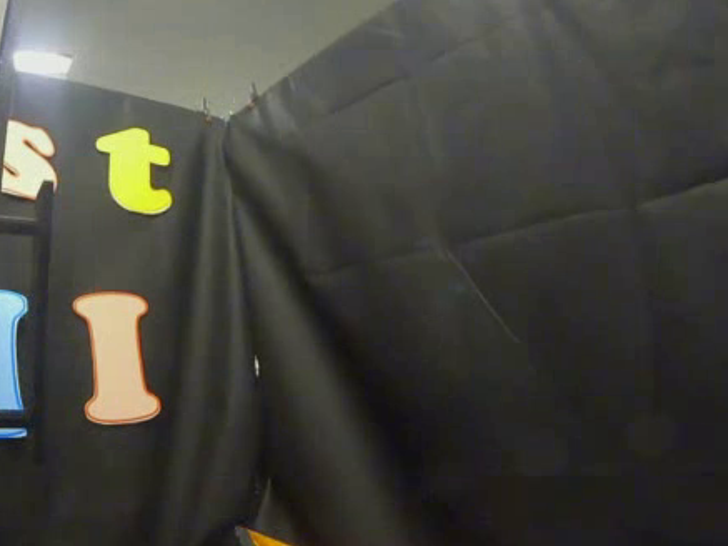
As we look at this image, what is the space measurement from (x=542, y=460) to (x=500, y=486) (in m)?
0.08

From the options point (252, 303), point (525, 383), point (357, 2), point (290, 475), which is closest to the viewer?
point (525, 383)

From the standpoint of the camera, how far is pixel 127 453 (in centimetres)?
92.8

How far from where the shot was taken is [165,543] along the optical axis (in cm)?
93.6

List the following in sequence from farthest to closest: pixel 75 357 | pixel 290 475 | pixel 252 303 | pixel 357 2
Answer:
1. pixel 357 2
2. pixel 252 303
3. pixel 290 475
4. pixel 75 357

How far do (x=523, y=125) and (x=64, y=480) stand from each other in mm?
1088

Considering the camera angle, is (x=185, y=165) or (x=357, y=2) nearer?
(x=185, y=165)

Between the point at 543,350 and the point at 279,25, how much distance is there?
2.04 m

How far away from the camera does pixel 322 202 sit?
44.99 inches

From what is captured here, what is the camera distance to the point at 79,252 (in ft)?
3.21

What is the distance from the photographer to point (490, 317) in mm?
832

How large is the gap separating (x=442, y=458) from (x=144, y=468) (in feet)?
1.96

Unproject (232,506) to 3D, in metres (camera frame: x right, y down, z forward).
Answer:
(-0.248, 0.582, 1.051)

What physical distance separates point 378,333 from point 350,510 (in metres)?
0.37

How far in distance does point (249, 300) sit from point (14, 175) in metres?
0.62

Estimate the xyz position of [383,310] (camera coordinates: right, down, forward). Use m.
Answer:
(0.038, 0.075, 0.978)

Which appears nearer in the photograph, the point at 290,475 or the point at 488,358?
the point at 488,358

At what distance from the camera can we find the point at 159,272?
1.12m

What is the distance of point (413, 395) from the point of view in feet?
2.96

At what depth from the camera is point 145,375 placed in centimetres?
100.5

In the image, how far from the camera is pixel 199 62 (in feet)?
7.24

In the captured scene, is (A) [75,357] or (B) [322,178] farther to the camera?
(B) [322,178]

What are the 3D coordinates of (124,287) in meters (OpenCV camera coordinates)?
(-0.500, 0.032, 1.032)
